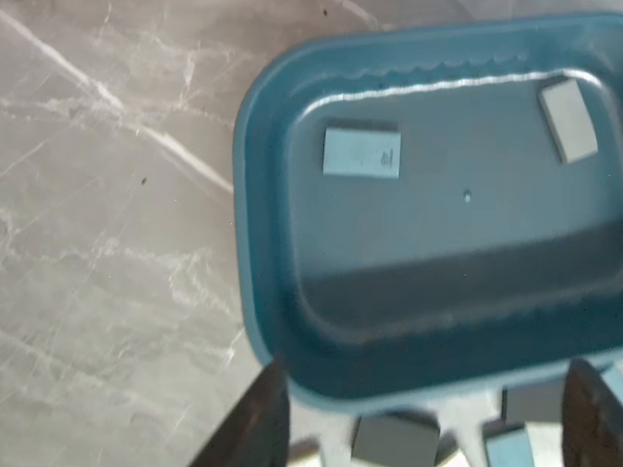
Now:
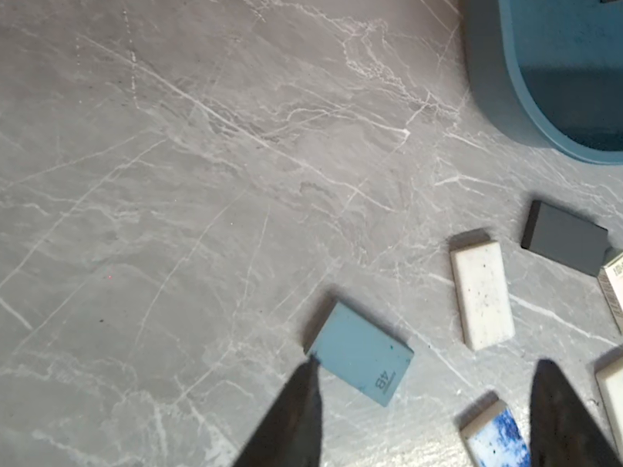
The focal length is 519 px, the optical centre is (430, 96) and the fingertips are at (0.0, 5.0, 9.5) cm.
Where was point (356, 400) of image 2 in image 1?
out of view
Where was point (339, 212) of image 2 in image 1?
[167, 438]
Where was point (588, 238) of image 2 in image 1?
[418, 441]
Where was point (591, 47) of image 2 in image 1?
[418, 238]
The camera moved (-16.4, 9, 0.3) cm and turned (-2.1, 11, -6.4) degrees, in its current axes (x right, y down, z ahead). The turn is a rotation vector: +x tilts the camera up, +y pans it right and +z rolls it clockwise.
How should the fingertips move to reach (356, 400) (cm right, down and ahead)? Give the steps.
Same point in image 1: out of view, so can't triangulate
Depth by eye ~ 23.6 cm
Right of the camera ~ -3.4 cm
Down from the camera ~ 12.9 cm
Offset = (right, down, depth) - fingertips = (-3.4, 12.9, 23.6) - (0.0, 5.0, 9.5) = (-3.4, 7.9, 14.1) cm
Between the fingers? no
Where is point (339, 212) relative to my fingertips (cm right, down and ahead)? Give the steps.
Same point in image 1: (167, 438)
Lens distortion: small
Corrected for the turn = (167, 438) rotated by (2.1, -11, 6.4) degrees = (-7, 415)
Disparity in x = -7 - 339 = -346 px
Pixels from centre = -7 - 430 = -437 px
Depth = (focal length * move right - pixels from centre * move ahead) / disparity = (519 * (-16.4) - (-437) * 0.3) / (-346) = (-8511.6 - (-131.1)) / (-346) = -8380.5 / (-346) = 24.2 cm
Right of the camera ~ -4.2 cm
Down from the camera ~ 5.0 cm
Offset = (right, down, depth) - fingertips = (-4.2, 5.0, 24.2) - (0.0, 5.0, 9.5) = (-4.2, 0.0, 14.7) cm
Between the fingers? no
